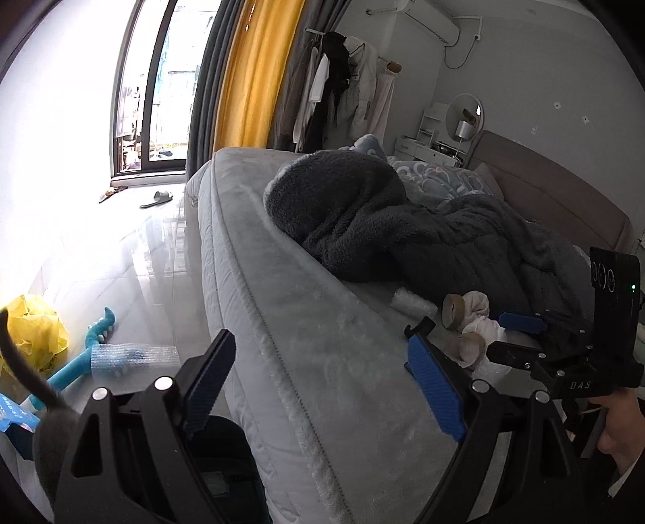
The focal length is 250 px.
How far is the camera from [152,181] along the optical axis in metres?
1.573

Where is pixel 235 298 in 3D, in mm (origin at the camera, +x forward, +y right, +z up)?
(325, -117, -42)

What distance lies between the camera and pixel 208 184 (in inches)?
30.60

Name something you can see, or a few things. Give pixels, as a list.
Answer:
- yellow bag (34,334)
- teal brush (86,350)
- black trash bin (217,472)
- blue packet (14,410)

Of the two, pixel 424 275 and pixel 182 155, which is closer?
pixel 424 275

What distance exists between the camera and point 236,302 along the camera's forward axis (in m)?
0.320

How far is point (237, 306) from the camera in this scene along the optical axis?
12.37 inches

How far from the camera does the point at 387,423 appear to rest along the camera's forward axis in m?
0.187

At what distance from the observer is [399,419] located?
191 mm

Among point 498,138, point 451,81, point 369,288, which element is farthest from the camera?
point 451,81

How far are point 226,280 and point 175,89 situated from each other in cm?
205.2

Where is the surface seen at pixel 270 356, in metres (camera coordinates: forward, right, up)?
(0.241, -0.052, -0.092)

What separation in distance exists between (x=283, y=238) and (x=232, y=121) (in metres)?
1.553

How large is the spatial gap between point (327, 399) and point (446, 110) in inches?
108.39

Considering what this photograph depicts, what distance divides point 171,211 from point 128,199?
0.470 metres

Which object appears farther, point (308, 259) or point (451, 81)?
point (451, 81)

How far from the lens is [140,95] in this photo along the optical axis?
4.072 feet

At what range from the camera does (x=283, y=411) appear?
7.97 inches
